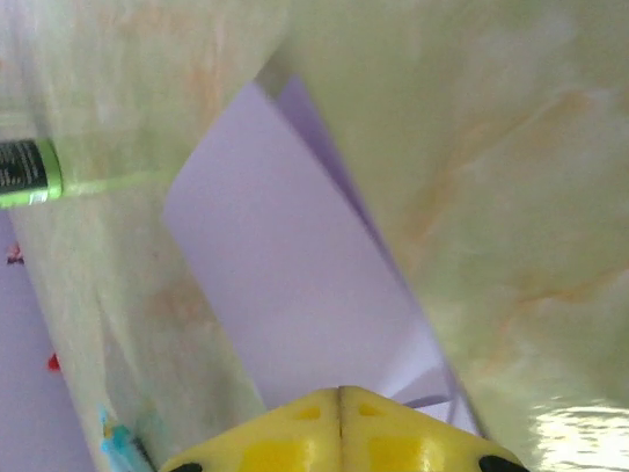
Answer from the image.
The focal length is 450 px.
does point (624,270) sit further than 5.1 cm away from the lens yes
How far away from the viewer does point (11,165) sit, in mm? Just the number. 338
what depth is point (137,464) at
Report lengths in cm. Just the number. 35.5
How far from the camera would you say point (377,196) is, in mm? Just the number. 117
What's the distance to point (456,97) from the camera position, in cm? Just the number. 9.4
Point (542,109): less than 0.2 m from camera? yes
